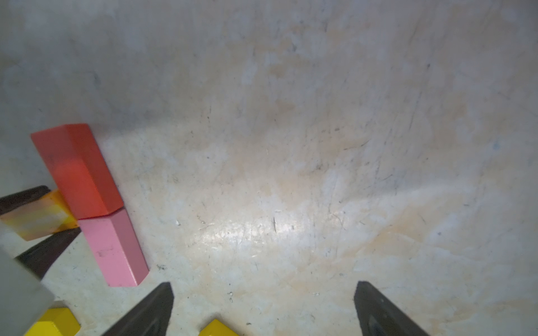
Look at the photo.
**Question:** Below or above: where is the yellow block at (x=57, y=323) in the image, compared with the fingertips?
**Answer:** In the image, the yellow block at (x=57, y=323) is below the fingertips.

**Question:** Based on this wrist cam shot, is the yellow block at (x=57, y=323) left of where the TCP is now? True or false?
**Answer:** true

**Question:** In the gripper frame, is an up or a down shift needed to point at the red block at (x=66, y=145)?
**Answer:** It's up in the gripper's frame.

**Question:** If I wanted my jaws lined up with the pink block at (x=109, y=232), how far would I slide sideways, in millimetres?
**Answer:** Probably 118 mm to the left.

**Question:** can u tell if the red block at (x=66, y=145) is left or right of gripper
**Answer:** Left, I think.

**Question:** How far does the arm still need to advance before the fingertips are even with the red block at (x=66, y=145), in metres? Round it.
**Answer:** The red block at (x=66, y=145): 0.05 m.

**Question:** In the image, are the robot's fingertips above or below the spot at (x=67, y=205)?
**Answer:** The robot's fingertips appear below the spot at (x=67, y=205) in the image.

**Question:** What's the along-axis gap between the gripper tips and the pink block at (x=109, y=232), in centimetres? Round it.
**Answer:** Around 4 cm to go.

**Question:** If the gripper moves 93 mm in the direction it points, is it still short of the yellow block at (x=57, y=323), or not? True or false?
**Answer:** false

